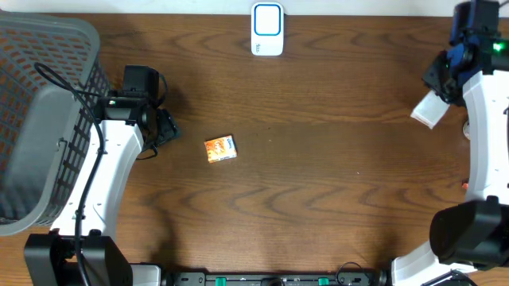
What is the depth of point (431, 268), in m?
0.55
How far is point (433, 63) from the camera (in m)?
0.67
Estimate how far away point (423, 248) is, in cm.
58.4
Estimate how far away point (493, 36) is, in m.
0.54
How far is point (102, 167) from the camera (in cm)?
47.6
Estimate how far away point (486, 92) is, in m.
0.47
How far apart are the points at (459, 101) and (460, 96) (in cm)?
0.9
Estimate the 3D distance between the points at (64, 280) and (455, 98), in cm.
67.8
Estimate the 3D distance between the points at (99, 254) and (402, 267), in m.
0.52
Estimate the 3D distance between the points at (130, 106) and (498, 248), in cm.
53.8
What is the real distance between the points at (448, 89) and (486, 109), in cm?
18.5
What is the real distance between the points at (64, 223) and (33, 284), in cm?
7.7
